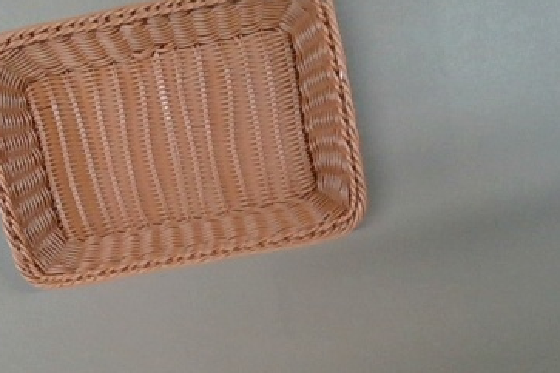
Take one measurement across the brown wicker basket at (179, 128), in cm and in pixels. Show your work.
Actual size ≈ 24.3 cm
Edges: (143, 3), (195, 261)
Size in the image = √((195 − 143)² + (261 − 3)²) = 263 px
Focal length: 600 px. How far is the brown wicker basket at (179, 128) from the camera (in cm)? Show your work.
Depth = focal length × actual size ÷ size in the image = 600 × 24.3 ÷ 263 = 55.4 cm
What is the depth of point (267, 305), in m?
0.643
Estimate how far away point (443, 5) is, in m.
0.591
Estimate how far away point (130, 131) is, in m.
0.614
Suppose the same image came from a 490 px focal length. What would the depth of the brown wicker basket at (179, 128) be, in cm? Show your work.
Depth = focal length × actual size ÷ size in the image = 490 × 24.3 ÷ 263 = 45.3 cm
